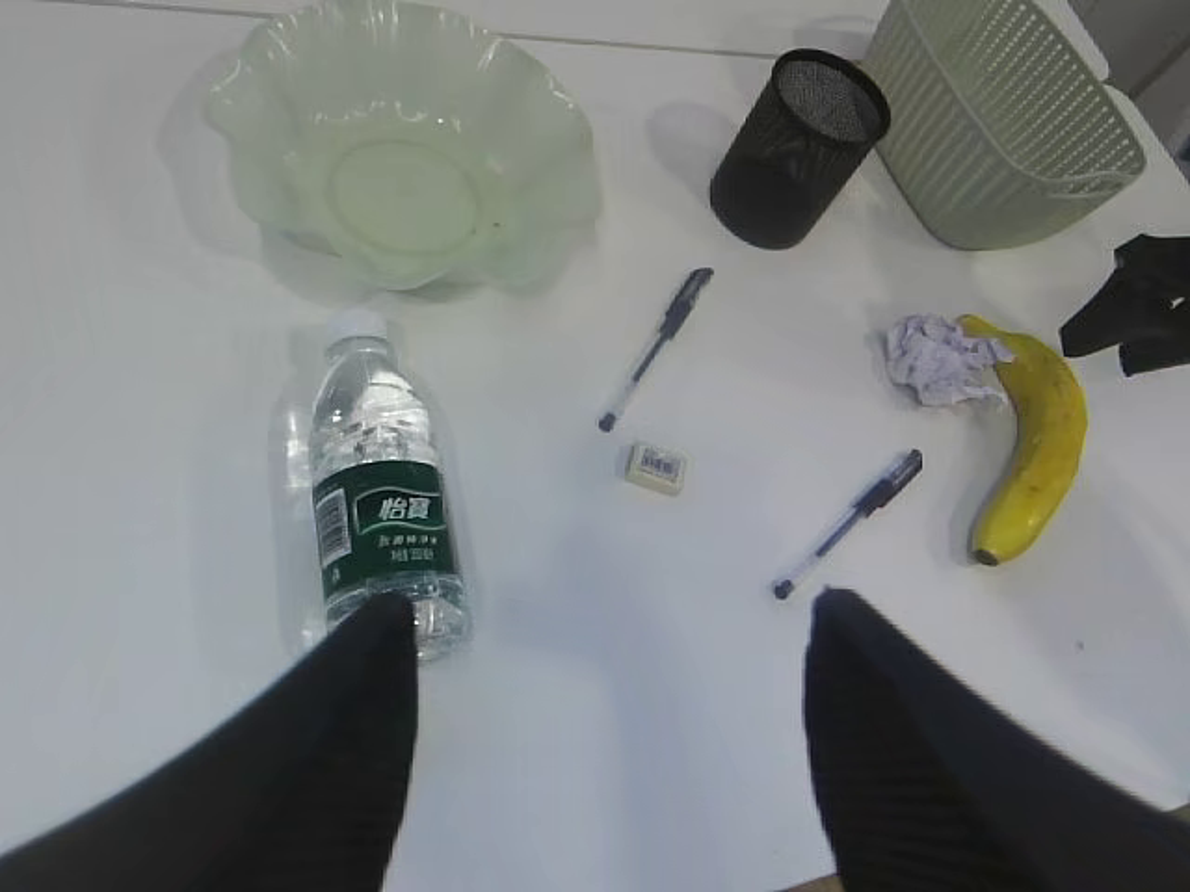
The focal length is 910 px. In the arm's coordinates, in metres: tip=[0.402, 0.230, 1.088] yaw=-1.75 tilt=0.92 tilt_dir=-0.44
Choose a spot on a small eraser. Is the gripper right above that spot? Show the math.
Small eraser: at (655, 469)
Where the gripper would land: (352, 842)
Error right in the image: about 0.137 m
Error up in the image: about 0.191 m
Image right, in the arm's axes = (cos(yaw), sin(yaw)) = (cos(-1.75), sin(-1.75)) = (-0.178, -0.984)
Image up, in the arm's axes = (-sin(yaw), cos(yaw)) = (0.984, -0.178)
Move = error right * image right + error up * image up = 0.137 * (-0.178, -0.984) + 0.191 * (0.984, -0.178) = (0.164, -0.169) m
Goal = tip + move = (0.402, 0.230) + (0.164, -0.169) = (0.566, 0.061) m
Distance to move = sqrt(0.164^2 + (-0.169)^2) = 0.235 m
Lined up (within 0.02 m)? 0.235 >= 0.02, so no
